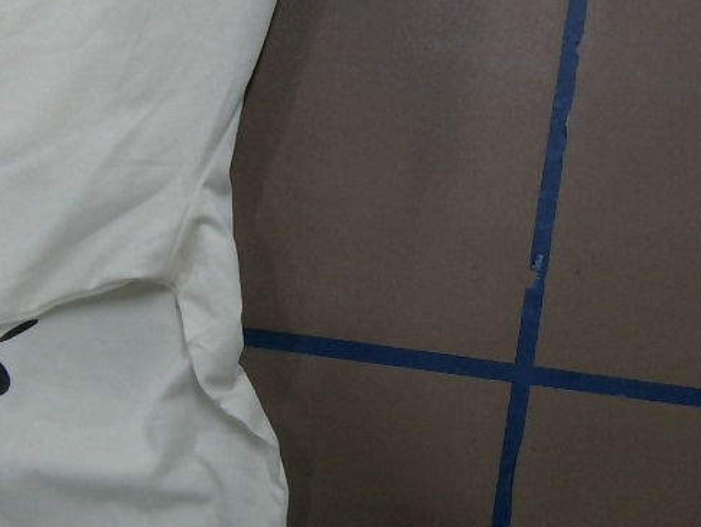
(1) Distance, the spot at pixel <371, 345> to the spot at pixel <126, 341>? I need it in centimetres.
Solution: about 12.5 cm
(2) Where along the depth axis is the spot at pixel <501, 45>, counting from the camera? I need it in centimetres.
Solution: about 34.7 cm
(3) What's the as-the-crow-flies distance from the spot at pixel <527, 363> to the spot at pixel <126, 468>? I need it in centimetres.
Solution: about 21.6 cm
(4) dist the spot at pixel <501, 45> to the spot at pixel <25, 132>? I need it in centimetres.
Solution: about 25.0 cm
